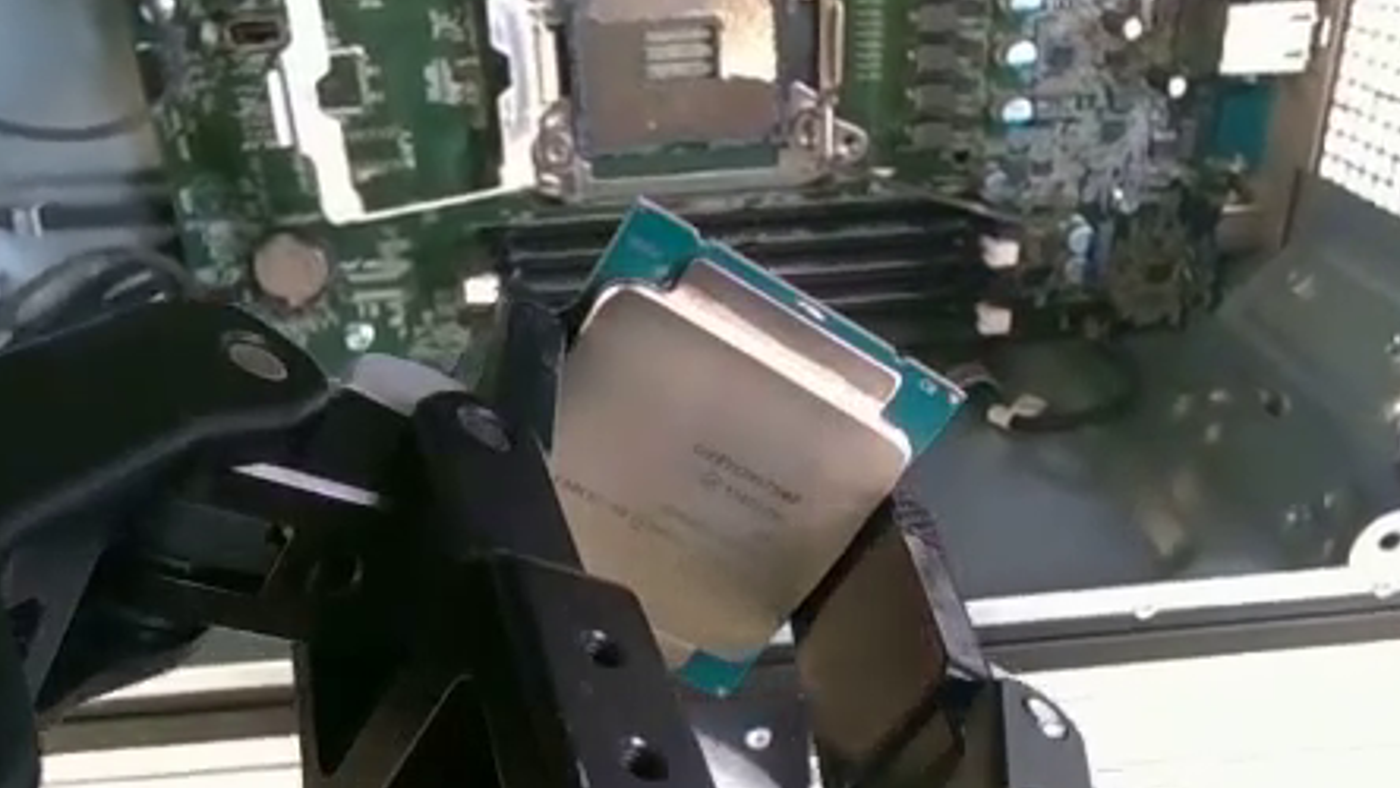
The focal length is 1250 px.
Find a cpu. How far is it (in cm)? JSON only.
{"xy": [714, 468], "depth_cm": 14.2}
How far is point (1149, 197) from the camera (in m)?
0.362
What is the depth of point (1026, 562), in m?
0.267
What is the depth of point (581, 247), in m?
0.359
